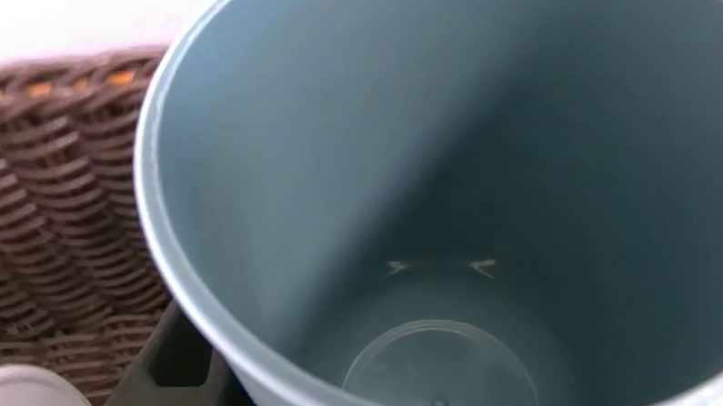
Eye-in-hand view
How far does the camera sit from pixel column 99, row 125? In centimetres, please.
about 16.2 cm
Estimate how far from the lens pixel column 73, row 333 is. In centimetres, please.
about 22.1 cm
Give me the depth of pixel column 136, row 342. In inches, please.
about 8.7 in
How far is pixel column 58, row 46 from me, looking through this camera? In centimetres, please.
about 16.2 cm
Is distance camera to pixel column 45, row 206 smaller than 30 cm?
yes
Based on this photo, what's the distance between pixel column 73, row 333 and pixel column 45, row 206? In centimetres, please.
about 6.6 cm
